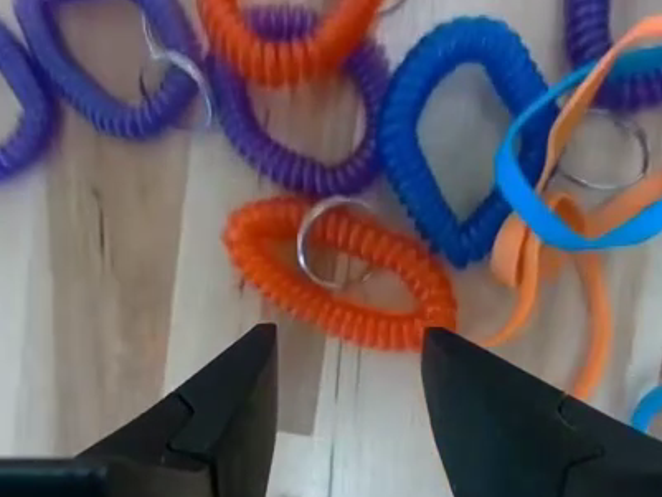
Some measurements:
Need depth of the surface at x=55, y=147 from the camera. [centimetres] About 14.8 centimetres.
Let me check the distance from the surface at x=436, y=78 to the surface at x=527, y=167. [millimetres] Best guess: 30 millimetres.
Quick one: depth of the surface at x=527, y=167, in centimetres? Maybe 13.1 centimetres.
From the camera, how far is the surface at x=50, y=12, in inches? Maybe 5.7 inches.
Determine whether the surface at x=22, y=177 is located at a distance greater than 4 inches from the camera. yes
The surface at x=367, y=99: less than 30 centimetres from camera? yes
